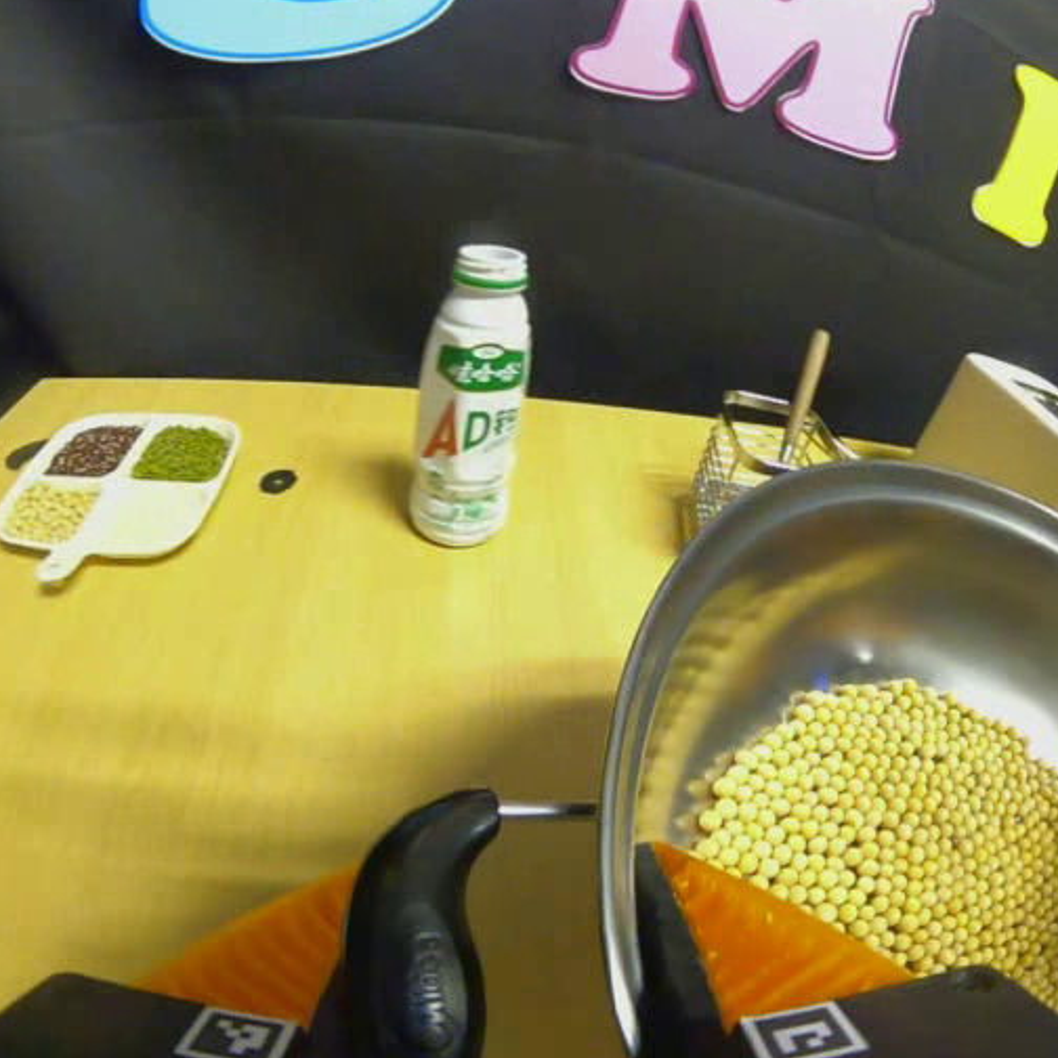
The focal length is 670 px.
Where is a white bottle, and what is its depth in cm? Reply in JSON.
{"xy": [473, 391], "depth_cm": 35.7}
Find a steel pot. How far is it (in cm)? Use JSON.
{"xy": [857, 603], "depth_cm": 22.3}
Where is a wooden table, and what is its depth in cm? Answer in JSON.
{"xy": [120, 729], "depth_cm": 28.8}
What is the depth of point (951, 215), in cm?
56.6
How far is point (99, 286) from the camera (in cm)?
50.2
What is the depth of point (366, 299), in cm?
59.7
